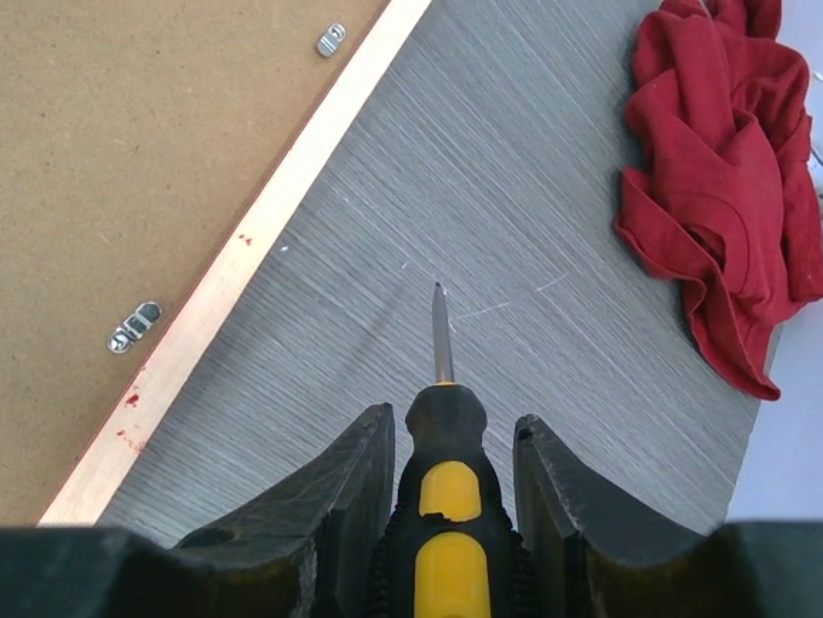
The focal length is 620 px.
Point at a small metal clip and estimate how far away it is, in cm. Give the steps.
Position in the image: (131, 328)
Endpoints: (110, 350), (156, 305)
Apparent size = √((156 - 110)² + (350 - 305)²) = 64 px
Real size ≈ 2.4 cm
Distance from the camera = focal length · real size / apparent size = 620 · 2.4 / 64 = 23.2 cm
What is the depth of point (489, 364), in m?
0.342
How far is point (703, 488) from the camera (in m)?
0.453
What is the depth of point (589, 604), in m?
0.068
